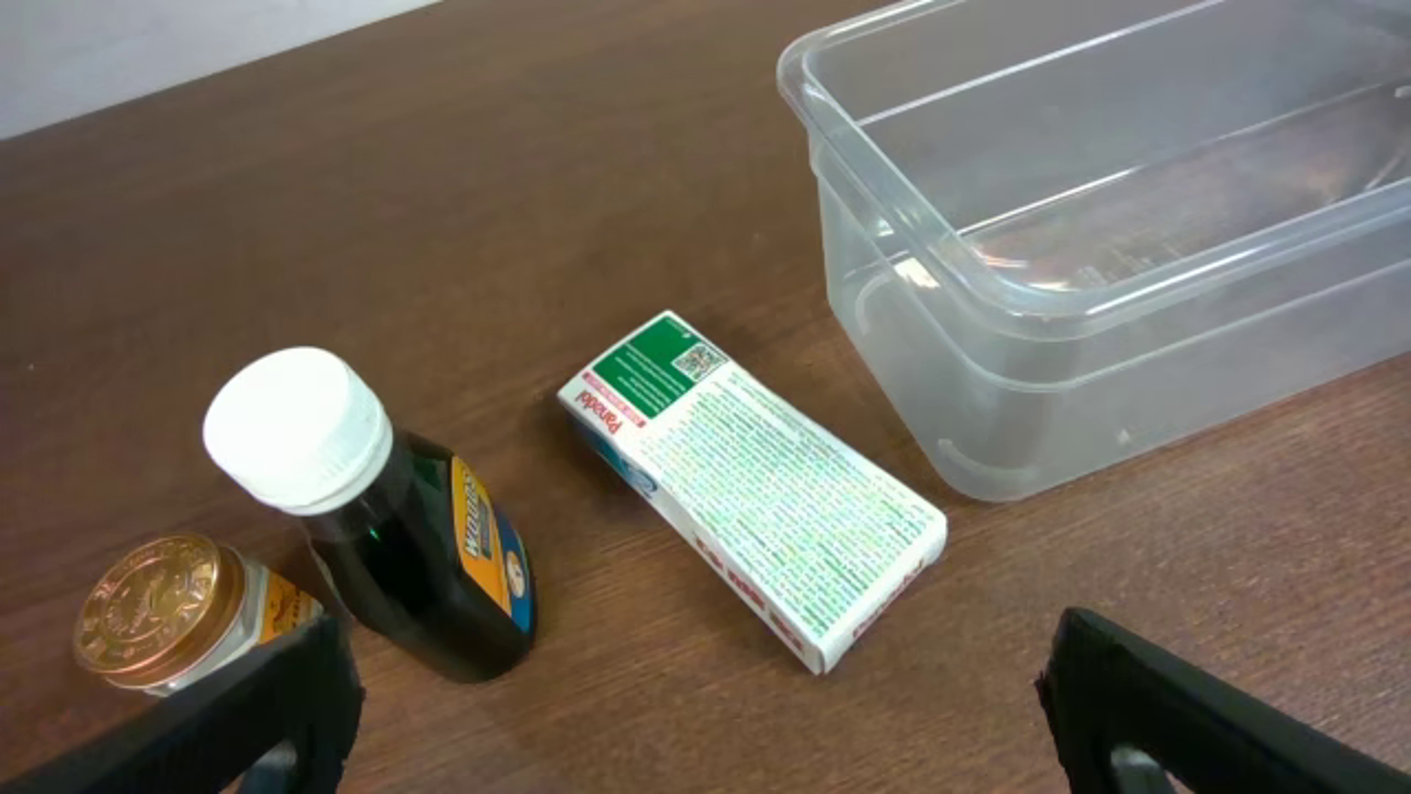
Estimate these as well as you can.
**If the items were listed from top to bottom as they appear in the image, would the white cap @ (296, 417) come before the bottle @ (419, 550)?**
yes

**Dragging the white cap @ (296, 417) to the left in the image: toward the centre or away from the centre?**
away from the centre

